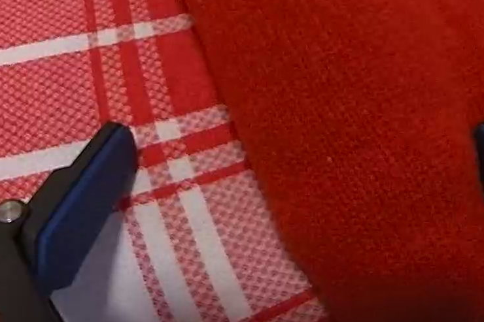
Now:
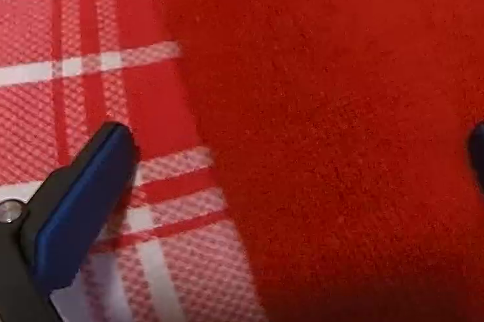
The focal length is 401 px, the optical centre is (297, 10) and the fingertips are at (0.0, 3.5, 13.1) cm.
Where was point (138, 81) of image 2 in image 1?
[171, 47]
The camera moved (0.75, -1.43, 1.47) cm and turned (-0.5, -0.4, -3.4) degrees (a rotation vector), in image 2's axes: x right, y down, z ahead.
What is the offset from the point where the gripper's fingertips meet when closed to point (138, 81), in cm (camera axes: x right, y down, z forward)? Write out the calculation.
Match in image 1: (171, 47)
Lens distortion: too large to triangulate
Depth by eye ~ 12.3 cm
Right of the camera ~ -5.2 cm
Down from the camera ~ 2.4 cm
Offset = (right, down, depth) - fingertips = (-5.2, 2.4, 12.3) - (0.0, 3.5, 13.1) = (-5.2, -1.1, -0.8) cm
Between the fingers? no
